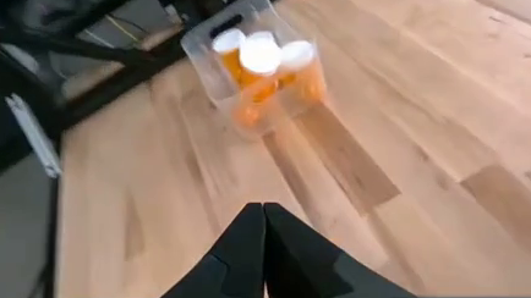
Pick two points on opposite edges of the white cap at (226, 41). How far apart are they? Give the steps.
True size ≈ 4.5 cm
Edge pixels: (213, 48), (242, 34)
Size in pixels = √((242 − 213)² + (48 − 34)²) = 32 px
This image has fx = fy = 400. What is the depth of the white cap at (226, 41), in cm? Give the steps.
Distance = focal length × true size ÷ size in pixels = 400 × 4.5 ÷ 32 = 56.2 cm
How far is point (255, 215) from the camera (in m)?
0.095
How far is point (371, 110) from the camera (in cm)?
45.0
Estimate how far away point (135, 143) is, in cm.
61.8
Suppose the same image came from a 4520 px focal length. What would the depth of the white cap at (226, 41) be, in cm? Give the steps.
Distance = focal length × true size ÷ size in pixels = 4520 × 4.5 ÷ 32 = 635.6 cm
